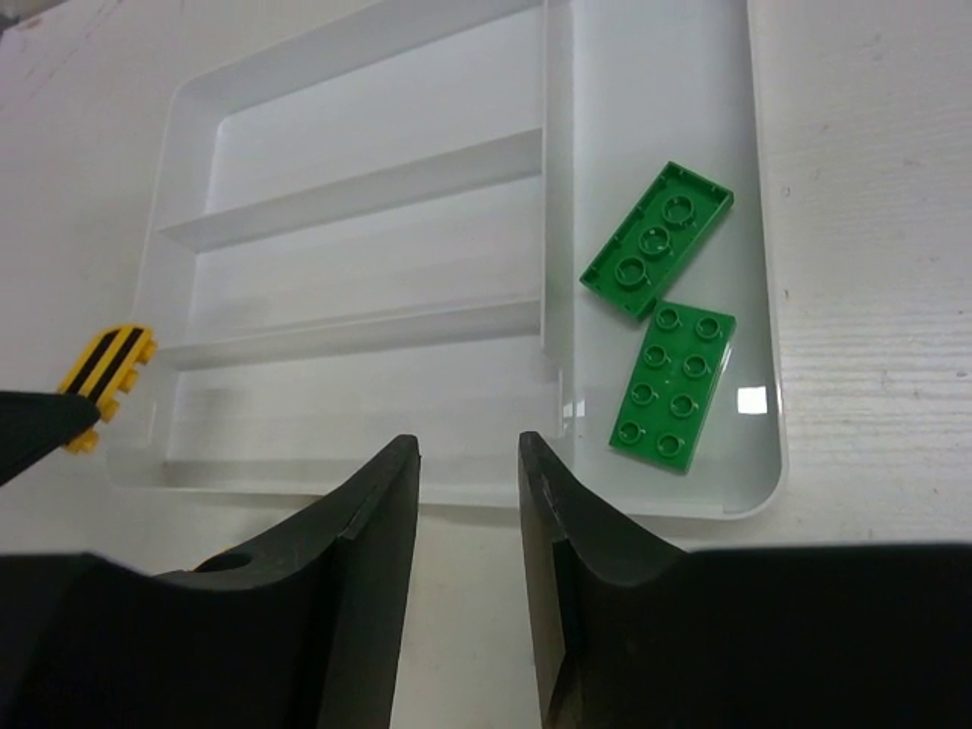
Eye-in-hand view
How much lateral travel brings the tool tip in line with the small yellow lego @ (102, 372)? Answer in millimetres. 165 mm left
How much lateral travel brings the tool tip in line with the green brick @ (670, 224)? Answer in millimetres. 81 mm right
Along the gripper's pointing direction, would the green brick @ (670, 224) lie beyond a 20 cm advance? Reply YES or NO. NO
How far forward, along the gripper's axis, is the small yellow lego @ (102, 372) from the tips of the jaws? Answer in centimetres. about 8.7 cm
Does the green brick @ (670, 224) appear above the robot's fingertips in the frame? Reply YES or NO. YES
